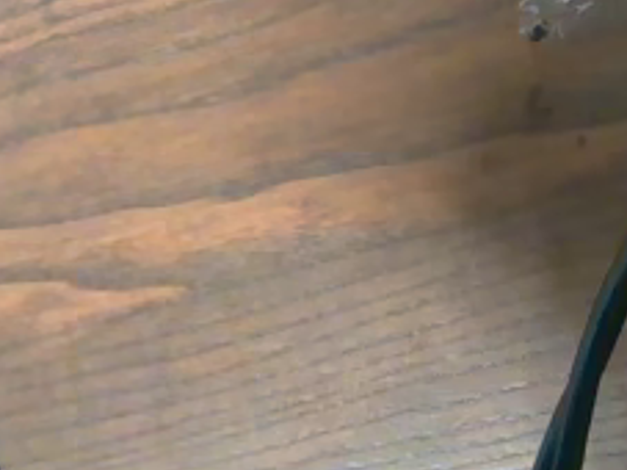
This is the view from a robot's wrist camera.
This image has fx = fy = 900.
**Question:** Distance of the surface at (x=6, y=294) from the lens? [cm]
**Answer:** 24.8 cm

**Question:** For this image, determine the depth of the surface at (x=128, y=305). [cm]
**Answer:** 23.3 cm

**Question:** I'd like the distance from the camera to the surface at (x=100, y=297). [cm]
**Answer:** 23.7 cm

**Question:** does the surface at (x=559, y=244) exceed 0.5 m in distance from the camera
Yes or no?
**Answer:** no

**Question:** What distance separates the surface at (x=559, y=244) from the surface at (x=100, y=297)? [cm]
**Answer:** 11.7 cm

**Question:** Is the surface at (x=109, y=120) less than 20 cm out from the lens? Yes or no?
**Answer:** no

